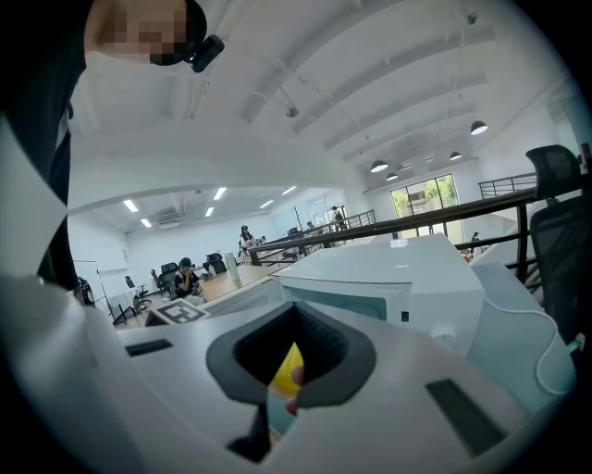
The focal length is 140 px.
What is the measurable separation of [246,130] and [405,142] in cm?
558.4

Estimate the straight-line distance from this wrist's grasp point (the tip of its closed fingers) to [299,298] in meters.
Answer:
0.37

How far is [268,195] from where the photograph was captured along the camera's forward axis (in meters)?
5.01

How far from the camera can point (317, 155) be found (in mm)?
4076

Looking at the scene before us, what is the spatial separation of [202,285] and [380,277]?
1966 millimetres

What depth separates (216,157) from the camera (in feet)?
6.68

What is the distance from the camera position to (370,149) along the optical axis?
4.30m

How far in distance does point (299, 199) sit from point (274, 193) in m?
0.94

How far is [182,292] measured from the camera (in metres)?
1.82

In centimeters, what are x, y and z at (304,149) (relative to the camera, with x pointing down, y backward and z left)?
(-248.7, -371.5, -22.5)

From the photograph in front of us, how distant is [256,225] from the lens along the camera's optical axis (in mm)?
5226

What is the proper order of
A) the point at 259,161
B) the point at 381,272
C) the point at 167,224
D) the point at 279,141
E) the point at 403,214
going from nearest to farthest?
the point at 381,272, the point at 259,161, the point at 279,141, the point at 167,224, the point at 403,214

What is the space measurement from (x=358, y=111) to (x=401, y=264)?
4435 mm

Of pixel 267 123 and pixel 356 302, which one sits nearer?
pixel 356 302

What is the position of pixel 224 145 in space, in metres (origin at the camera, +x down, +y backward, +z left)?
(-1.637, -2.155, 1.333)

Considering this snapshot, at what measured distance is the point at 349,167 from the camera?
17.796 feet

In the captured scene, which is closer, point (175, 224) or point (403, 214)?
point (175, 224)

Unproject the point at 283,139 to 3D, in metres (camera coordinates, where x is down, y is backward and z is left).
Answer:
(-2.474, -3.215, 0.349)

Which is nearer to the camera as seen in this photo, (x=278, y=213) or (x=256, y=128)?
(x=256, y=128)

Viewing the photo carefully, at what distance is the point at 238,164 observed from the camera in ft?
7.56

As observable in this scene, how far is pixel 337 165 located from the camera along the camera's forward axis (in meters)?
4.75

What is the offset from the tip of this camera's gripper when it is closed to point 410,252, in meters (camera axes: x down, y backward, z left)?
(-0.015, -0.153, -0.256)

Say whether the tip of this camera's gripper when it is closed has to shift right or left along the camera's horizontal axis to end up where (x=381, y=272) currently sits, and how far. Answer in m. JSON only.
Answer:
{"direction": "right", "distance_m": 0.160}

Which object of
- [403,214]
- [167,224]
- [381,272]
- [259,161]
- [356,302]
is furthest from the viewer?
[403,214]

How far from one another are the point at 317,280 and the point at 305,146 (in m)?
4.42

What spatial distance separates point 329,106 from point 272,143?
1.61 m

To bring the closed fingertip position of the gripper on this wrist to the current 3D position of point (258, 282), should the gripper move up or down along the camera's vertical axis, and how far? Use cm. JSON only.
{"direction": "down", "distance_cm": 7.7}
